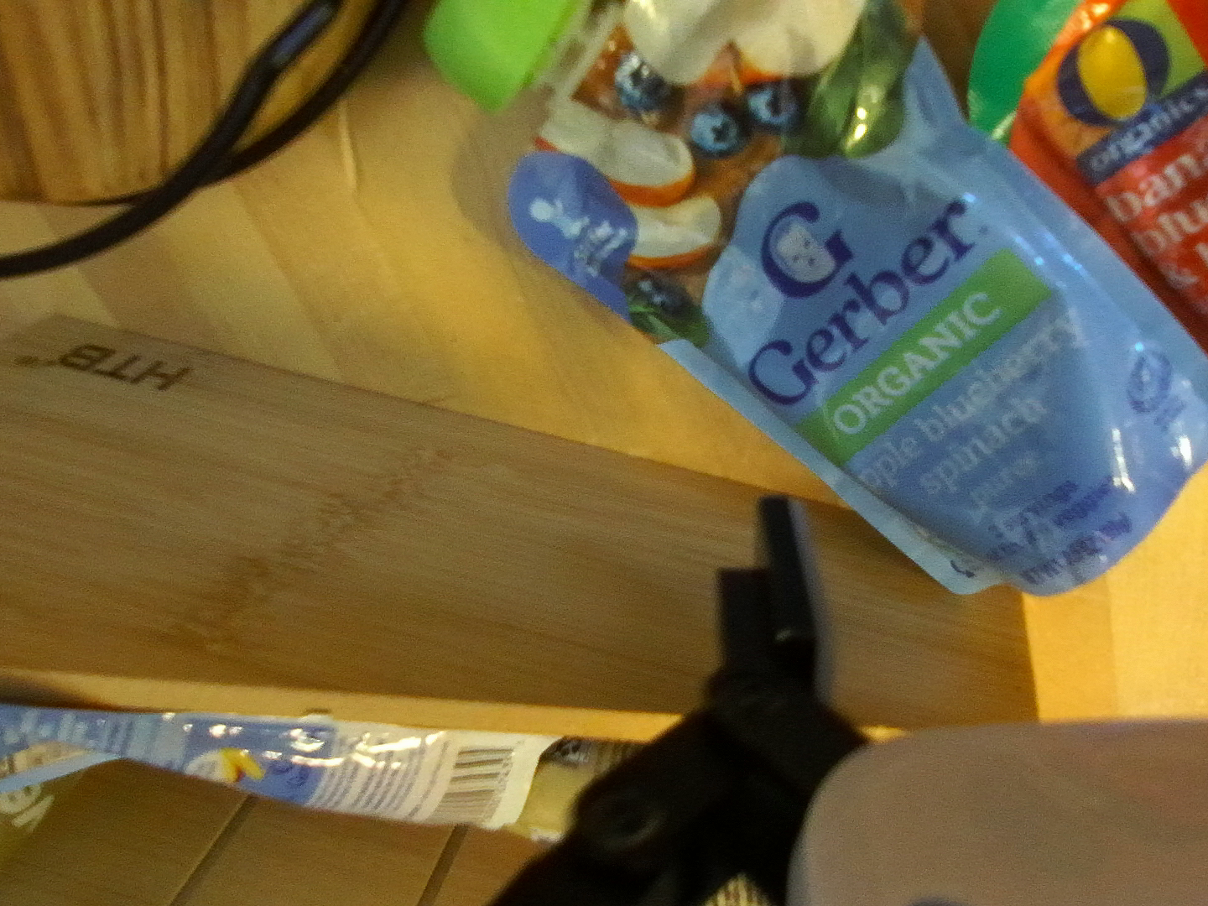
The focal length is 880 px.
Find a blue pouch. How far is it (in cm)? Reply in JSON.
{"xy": [915, 319], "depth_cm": 15.6}
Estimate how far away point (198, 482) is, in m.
0.19
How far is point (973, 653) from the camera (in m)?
0.18
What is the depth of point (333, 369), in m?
0.22
